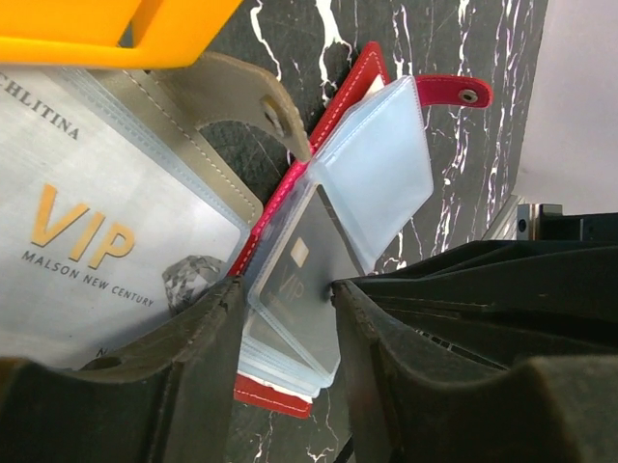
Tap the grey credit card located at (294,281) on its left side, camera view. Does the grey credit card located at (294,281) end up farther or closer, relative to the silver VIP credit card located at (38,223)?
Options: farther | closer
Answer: farther
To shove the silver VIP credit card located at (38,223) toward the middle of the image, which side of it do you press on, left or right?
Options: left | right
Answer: left
